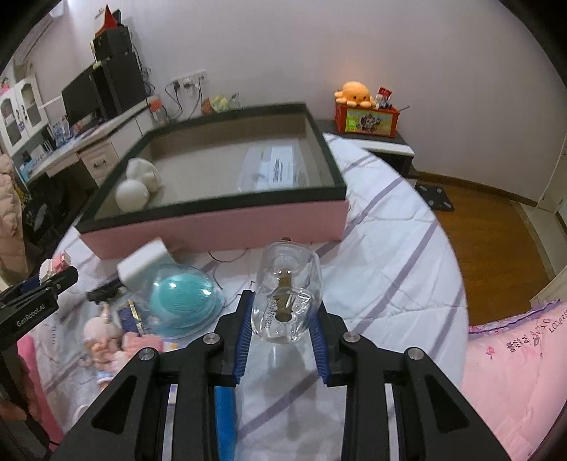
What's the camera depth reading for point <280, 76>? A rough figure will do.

Approximately 942 millimeters.

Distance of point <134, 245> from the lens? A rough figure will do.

The depth is 181 millimeters.

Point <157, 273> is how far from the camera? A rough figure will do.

The camera is 155 millimeters from point <157, 273>.

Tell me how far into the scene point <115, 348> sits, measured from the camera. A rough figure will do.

Somewhere near 118 millimeters.

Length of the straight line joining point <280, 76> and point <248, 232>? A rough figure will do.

Around 1187 millimeters, point to point.

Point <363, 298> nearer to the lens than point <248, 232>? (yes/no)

Yes.

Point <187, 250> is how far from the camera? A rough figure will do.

Roughly 191 millimeters from the viewpoint.

